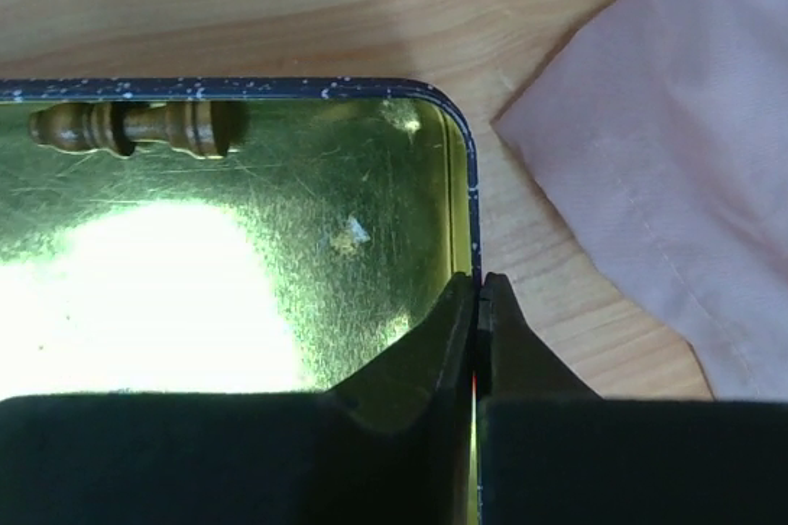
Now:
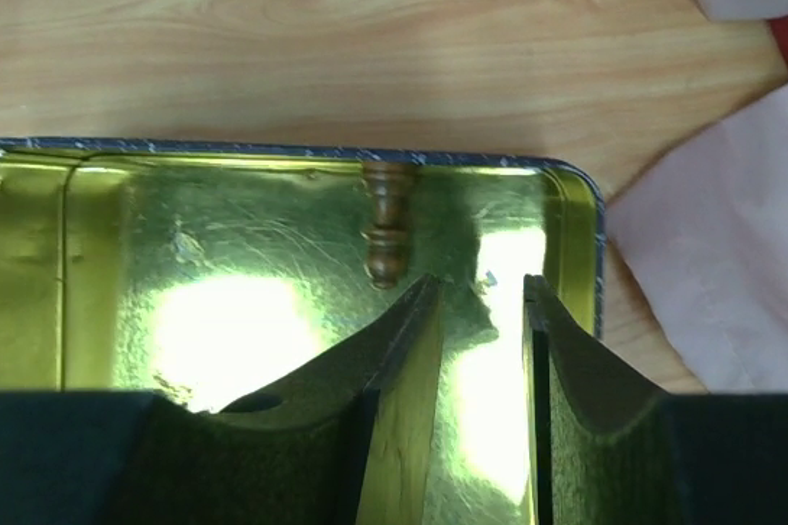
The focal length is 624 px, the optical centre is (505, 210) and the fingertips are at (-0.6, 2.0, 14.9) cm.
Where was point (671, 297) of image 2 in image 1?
[595, 216]
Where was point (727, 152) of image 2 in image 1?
[654, 21]
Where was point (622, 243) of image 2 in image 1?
[529, 155]
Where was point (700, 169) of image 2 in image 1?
[621, 47]
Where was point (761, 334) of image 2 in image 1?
[707, 248]
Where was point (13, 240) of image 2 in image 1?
out of view
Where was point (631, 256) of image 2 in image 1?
[541, 171]
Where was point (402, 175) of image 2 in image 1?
[223, 106]
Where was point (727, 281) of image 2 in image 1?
[663, 187]
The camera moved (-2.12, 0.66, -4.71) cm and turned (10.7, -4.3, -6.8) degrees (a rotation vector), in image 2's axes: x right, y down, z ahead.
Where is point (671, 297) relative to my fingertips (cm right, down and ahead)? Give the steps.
Match in image 1: (595, 216)
Lens distortion: small
Corrected for the turn = (595, 216) rotated by (-10.7, 4.3, 6.8) degrees = (637, 349)
Parallax in y = 349 − 297 = 52 px
Pixels from centre = 349 − 210 = 139 px
Depth = (focal length × move down − pixels from centre × move ahead) / parallax = (624 × 0.66 − 139 × (-4.71)) / 52 = (411.84 − (-654.69)) / 52 = 1066.53 / 52 = 20.5 cm
Right of the camera = (x − centre x) × depth / focal length = (671 − 505) × 20.5 / 624 = 5.5 cm
Down from the camera = (y − centre y) × depth / focal length = (297 − 210) × 20.5 / 624 = 2.9 cm
Offset = (right, down, depth) − fingertips = (5.5, 2.9, 20.5) − (-0.6, 2.0, 14.9) = (6.1, 0.9, 5.6) cm
If I closed now, would that point be between the fingertips? no
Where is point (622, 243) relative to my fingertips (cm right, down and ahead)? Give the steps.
Match in image 1: (529, 155)
Lens distortion: small
Corrected for the turn = (529, 155) rotated by (-10.7, 4.3, 6.8) degrees = (576, 278)
Parallax in x = 576 − 622 = -46 px
Pixels from centre = 576 − 505 = 71 px
Depth = (focal length × move right − pixels from centre × move ahead) / parallax = (624 × (-2.12) − 71 × (-4.71)) / (-46) = (-1322.88 − (-334.41)) / (-46) = -988.47 / (-46) = 21.5 cm
Right of the camera = (x − centre x) × depth / focal length = (622 − 505) × 21.5 / 624 = 4.0 cm
Down from the camera = (y − centre y) × depth / focal length = (243 − 210) × 21.5 / 624 = 1.1 cm
Offset = (right, down, depth) − fingertips = (4.0, 1.1, 21.5) − (-0.6, 2.0, 14.9) = (4.6, -0.9, 6.6) cm
If I closed now, would that point be between the fingertips? no
